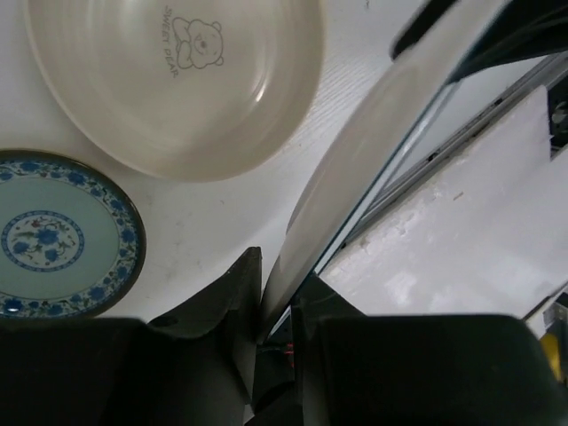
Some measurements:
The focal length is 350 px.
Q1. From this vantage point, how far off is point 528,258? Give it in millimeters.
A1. About 610 millimeters from the camera.

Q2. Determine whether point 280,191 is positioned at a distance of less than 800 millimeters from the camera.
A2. Yes.

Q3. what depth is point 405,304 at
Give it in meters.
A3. 0.509 meters or so.

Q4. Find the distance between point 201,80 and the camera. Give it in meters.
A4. I'd estimate 0.263 meters.

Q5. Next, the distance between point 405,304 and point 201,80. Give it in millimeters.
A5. It comes to 414 millimeters.

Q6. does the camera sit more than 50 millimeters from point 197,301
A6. Yes.

